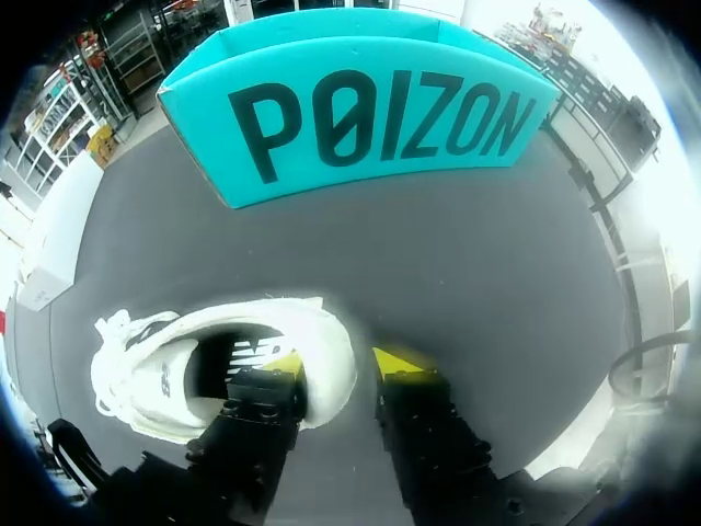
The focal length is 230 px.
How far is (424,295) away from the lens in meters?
0.199

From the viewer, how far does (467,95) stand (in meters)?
0.145

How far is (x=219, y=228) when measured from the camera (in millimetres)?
225

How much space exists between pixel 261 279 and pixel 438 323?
0.546ft

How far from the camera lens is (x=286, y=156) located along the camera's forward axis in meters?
0.185

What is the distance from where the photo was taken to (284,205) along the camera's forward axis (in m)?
0.232

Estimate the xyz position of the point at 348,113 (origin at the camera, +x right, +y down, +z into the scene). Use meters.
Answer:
(0.005, -0.122, 0.157)

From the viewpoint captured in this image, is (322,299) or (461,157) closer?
(322,299)

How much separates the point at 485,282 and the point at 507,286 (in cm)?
3.1

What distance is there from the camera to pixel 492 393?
0.164 metres

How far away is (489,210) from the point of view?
0.231m

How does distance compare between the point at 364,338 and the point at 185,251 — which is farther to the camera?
the point at 185,251

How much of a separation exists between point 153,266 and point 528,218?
0.478 m

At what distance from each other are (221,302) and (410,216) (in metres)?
0.206

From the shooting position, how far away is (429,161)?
230 millimetres

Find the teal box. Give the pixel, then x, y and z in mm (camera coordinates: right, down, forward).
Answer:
(362,110), at (15, -125, 156)

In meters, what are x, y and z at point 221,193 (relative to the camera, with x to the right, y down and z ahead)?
(-0.122, -0.073, 0.203)

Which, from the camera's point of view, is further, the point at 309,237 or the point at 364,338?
the point at 309,237
